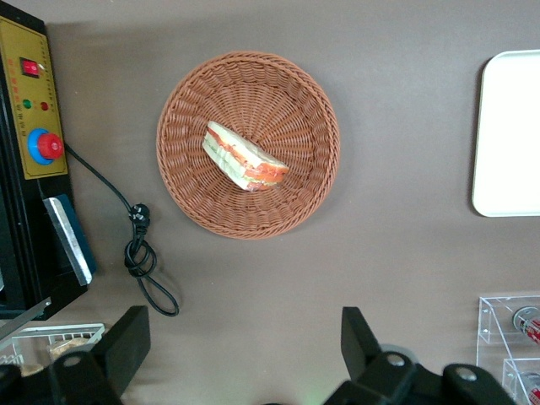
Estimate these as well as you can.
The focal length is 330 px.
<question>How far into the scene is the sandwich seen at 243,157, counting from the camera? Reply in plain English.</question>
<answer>The distance from the camera to the sandwich seen at 243,157 is 46.4 cm.</answer>
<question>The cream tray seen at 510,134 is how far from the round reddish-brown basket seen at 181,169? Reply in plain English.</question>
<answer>Measured in 3D, the distance from the round reddish-brown basket seen at 181,169 to the cream tray seen at 510,134 is 55.1 cm.</answer>
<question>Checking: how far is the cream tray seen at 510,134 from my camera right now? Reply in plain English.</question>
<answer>The depth of the cream tray seen at 510,134 is 53.6 cm.</answer>
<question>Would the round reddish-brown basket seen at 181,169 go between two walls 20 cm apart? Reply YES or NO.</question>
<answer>NO</answer>
